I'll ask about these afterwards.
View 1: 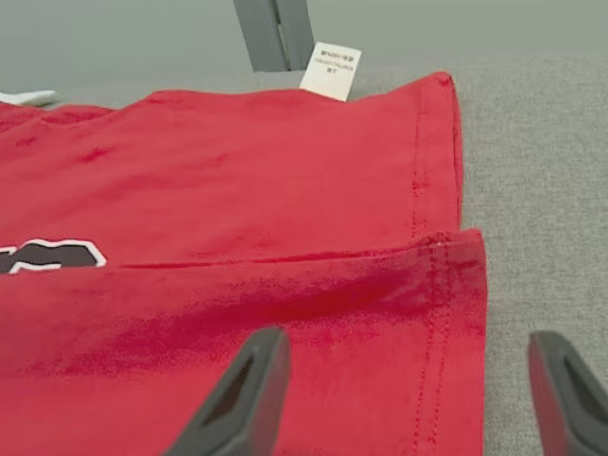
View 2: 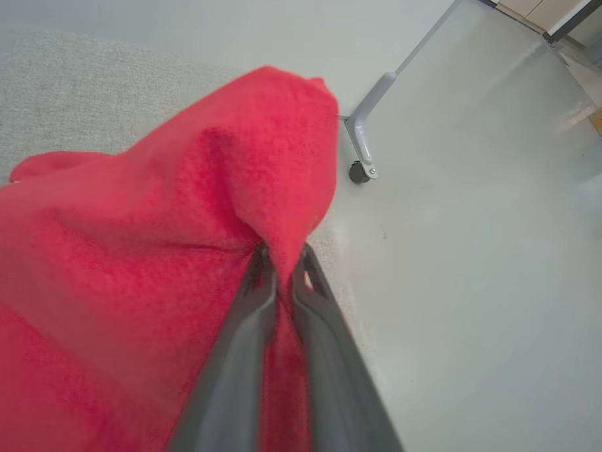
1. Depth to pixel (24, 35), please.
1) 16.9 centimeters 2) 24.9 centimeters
2) 24.9 centimeters
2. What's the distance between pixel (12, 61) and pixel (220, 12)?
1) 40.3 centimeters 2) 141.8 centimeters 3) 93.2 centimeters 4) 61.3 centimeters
1) 40.3 centimeters
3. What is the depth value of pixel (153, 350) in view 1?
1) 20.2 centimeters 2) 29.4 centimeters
1) 20.2 centimeters
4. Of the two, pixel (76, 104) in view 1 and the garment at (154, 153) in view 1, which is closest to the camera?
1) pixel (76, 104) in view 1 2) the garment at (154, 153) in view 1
2) the garment at (154, 153) in view 1
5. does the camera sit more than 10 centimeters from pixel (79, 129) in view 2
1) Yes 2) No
1) Yes
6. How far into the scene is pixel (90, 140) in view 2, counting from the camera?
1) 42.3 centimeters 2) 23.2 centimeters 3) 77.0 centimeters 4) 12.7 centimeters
2) 23.2 centimeters
